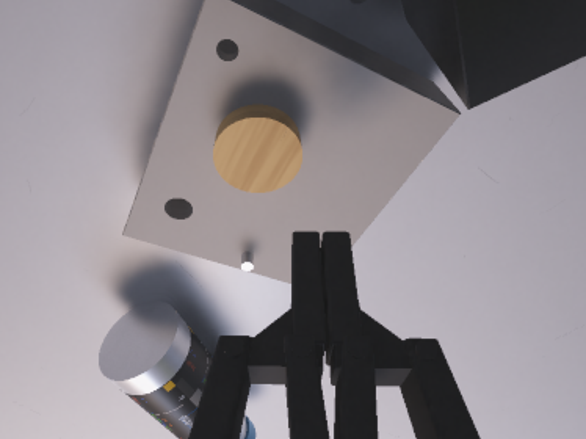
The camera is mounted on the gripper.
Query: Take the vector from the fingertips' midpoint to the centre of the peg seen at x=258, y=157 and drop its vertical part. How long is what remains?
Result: About 24 millimeters.
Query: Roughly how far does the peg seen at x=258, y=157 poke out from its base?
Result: About 9 millimeters.
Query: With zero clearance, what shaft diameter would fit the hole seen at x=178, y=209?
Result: About 11 millimeters.
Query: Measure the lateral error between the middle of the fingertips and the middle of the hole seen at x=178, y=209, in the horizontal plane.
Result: About 50 millimeters.
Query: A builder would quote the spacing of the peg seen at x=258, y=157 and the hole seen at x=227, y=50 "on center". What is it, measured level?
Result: About 32 millimeters.
